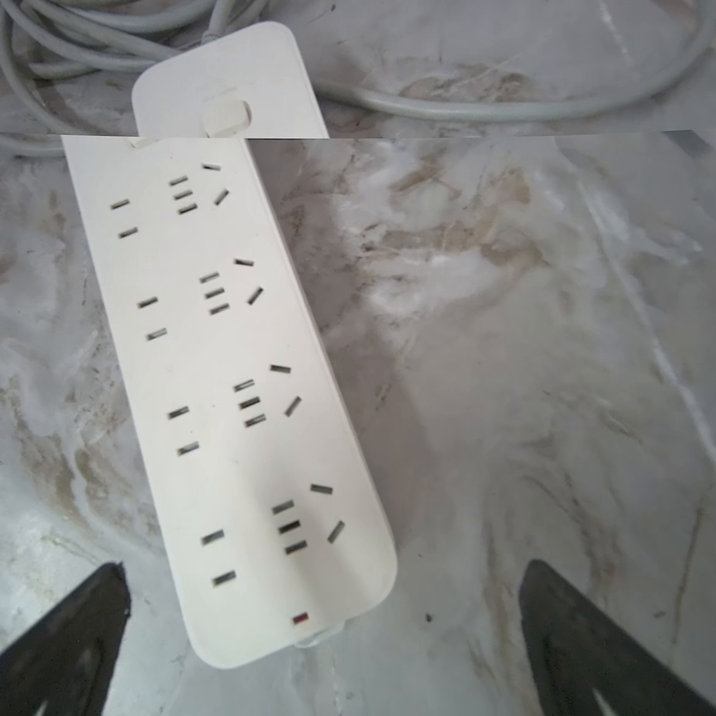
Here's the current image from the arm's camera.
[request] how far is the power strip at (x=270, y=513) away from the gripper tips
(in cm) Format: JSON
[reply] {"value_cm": 3.3}
